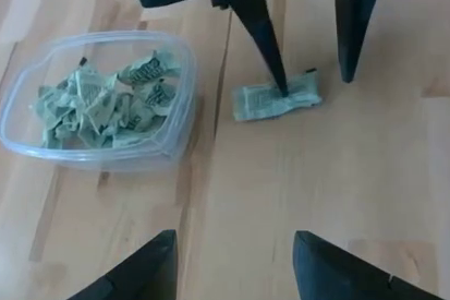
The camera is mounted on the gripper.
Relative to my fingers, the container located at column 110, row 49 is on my left.
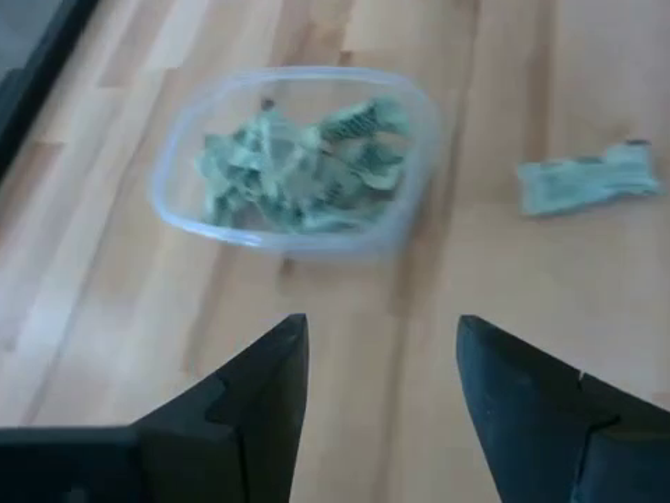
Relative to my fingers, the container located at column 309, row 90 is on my left.
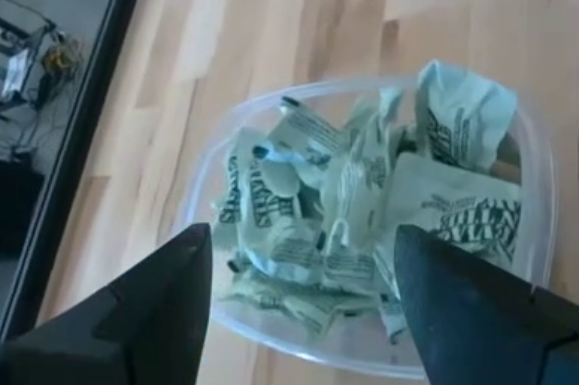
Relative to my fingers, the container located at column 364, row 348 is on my right.
